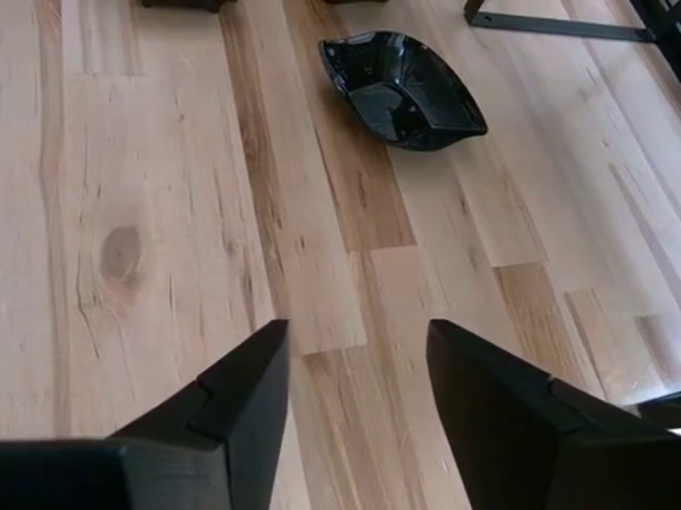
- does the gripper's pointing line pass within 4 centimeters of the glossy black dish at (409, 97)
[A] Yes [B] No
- B
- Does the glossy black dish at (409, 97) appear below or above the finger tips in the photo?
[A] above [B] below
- A
